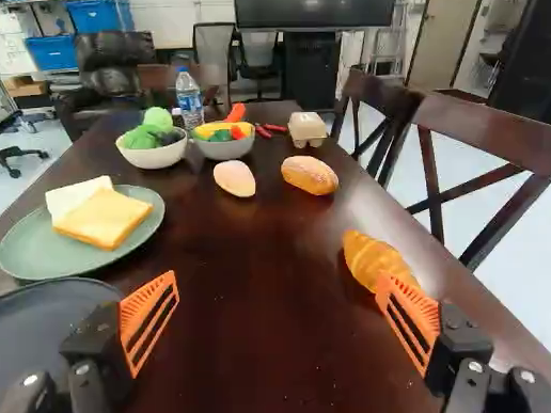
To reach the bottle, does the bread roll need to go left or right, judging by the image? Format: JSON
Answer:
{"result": "left"}
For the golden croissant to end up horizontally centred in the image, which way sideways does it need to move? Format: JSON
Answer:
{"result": "left"}
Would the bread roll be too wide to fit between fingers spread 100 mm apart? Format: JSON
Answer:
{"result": false}
